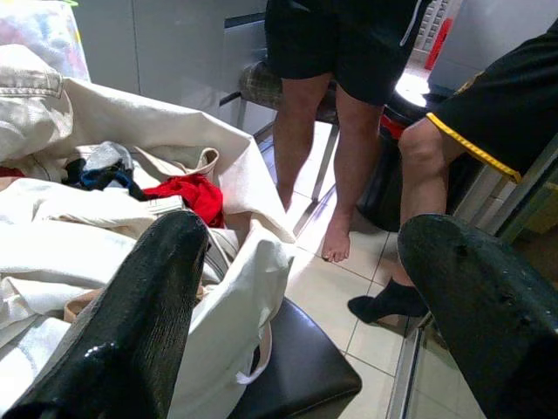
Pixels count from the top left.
Need to know the nearer one: the spot at <511, 119> or the low black stool at <296, 374>.

the low black stool at <296, 374>

How far does the spot at <344, 202> lie from the point of view of this shot? [centimeters] Round it.

about 110 centimeters

dist the low black stool at <296, 374> to the spot at <290, 244>? [centimeters] Round it.

about 29 centimeters

How far away does the spot at <462, 116> sit from the point where this was shot? [centimeters] Round it.

about 67 centimeters

Depth to the spot at <536, 50>, please. [centimeters] Round it.

about 60 centimeters

Looking at this photo, what's the depth of the spot at <290, 244>? [centimeters] Round it.

about 33 centimeters

How far into the scene is the spot at <75, 61>, counting from the camera? [centimeters] Round it.

about 54 centimeters

